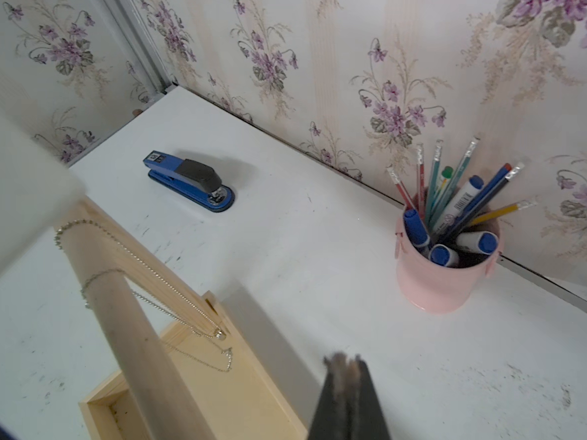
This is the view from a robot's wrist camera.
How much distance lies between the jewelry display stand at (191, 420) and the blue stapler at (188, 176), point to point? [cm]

37.6

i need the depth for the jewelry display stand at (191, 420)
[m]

0.136

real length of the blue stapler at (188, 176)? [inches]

5.9

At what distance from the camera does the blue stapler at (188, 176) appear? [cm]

46.4

